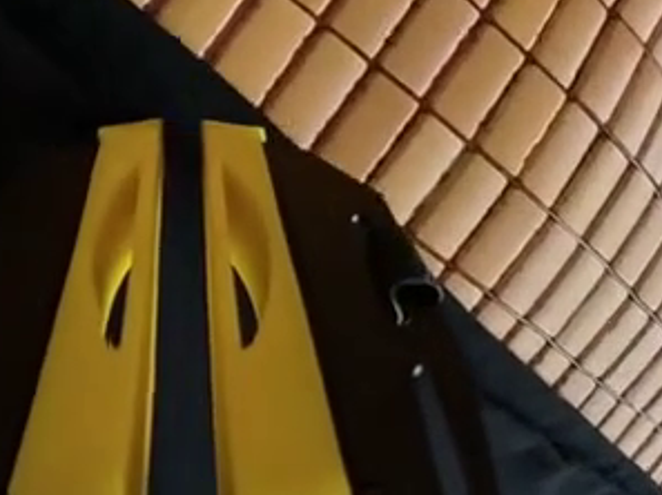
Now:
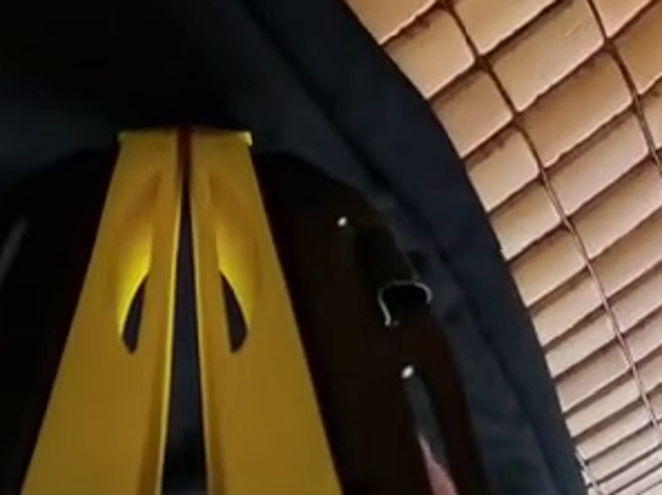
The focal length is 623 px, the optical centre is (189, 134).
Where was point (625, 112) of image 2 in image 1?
out of view
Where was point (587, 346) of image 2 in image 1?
[331, 83]
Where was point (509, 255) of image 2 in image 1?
out of view
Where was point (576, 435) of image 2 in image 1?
[409, 223]
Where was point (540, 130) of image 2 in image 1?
out of view
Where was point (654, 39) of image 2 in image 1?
out of view
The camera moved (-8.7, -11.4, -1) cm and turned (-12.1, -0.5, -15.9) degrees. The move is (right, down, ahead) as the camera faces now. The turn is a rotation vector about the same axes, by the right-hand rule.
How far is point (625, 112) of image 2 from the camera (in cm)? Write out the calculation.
In image 1: out of view, so can't triangulate
Depth ~ 15.2 cm
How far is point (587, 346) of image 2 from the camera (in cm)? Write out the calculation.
In image 1: (331, 83)
Lens distortion: too large to triangulate
Depth ~ 18.4 cm
